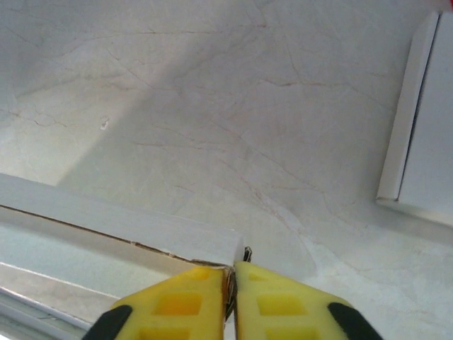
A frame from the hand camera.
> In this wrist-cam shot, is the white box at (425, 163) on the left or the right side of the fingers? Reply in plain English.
With respect to the fingers, the white box at (425, 163) is located on the right.
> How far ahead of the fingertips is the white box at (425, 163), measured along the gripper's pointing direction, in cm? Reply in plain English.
The approach depth from the fingertips to the white box at (425, 163) is about 9 cm.
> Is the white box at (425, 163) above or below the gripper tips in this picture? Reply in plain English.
The white box at (425, 163) appears above the gripper tips in the picture.
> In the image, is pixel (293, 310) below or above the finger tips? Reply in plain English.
In the image, pixel (293, 310) is below the finger tips.
